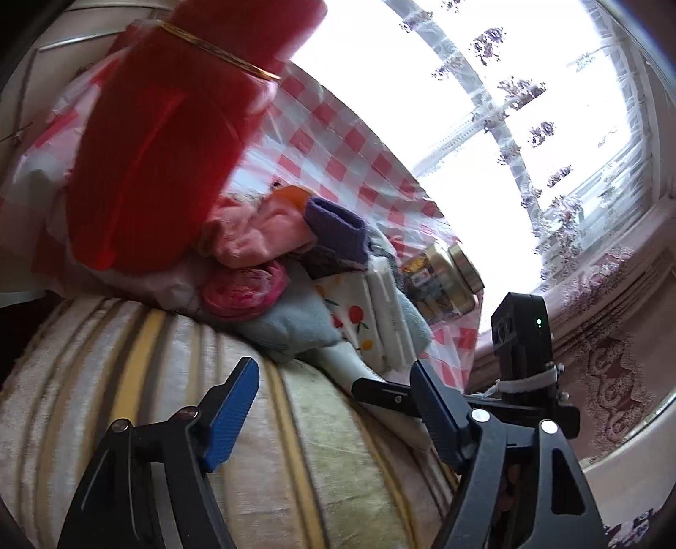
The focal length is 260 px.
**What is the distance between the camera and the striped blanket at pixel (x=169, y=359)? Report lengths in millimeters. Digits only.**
119

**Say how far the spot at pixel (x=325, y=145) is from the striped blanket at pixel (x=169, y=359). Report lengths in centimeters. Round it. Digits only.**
61

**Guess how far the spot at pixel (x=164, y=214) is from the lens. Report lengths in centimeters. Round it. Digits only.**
13

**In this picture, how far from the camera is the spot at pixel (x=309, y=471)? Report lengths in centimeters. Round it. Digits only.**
11

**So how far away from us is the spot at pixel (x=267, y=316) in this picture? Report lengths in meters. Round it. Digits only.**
0.19

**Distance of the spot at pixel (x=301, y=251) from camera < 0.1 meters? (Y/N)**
N.

